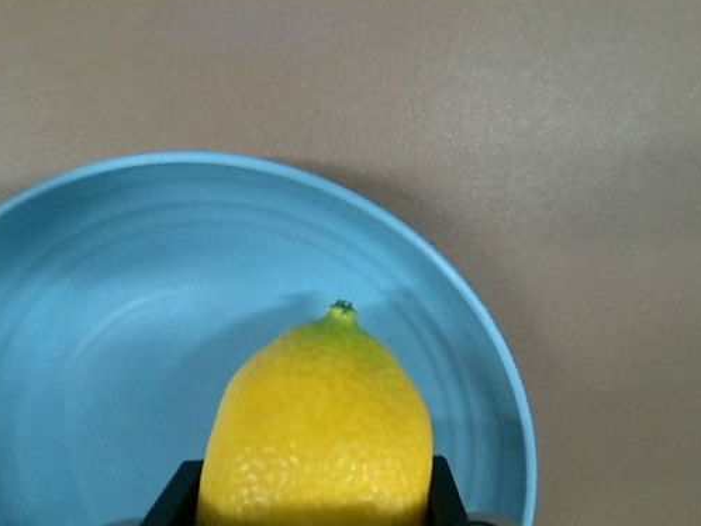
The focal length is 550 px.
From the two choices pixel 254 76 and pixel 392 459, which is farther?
pixel 254 76

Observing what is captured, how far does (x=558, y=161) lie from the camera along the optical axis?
0.173 m

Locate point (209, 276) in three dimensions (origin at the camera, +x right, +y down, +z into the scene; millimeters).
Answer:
(-45, 4, 171)

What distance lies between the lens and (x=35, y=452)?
177 millimetres

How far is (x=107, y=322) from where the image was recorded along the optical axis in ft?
0.569

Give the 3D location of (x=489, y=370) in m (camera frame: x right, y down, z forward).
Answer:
(0.041, 0.032, 0.162)

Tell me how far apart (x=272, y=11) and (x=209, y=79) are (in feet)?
0.092

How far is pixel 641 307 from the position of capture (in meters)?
0.180

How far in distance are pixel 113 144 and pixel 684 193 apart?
183mm

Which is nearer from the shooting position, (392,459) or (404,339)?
(392,459)

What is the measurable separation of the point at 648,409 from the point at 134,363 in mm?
174

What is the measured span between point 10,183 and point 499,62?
15.9 centimetres

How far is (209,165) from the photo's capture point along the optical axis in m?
0.151

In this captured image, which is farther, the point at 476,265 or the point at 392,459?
the point at 476,265

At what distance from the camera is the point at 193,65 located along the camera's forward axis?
0.554 ft

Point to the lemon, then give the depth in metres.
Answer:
[317,469], 0.119 metres

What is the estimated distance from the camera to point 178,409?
17.8 centimetres

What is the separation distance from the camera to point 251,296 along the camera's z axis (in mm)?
173
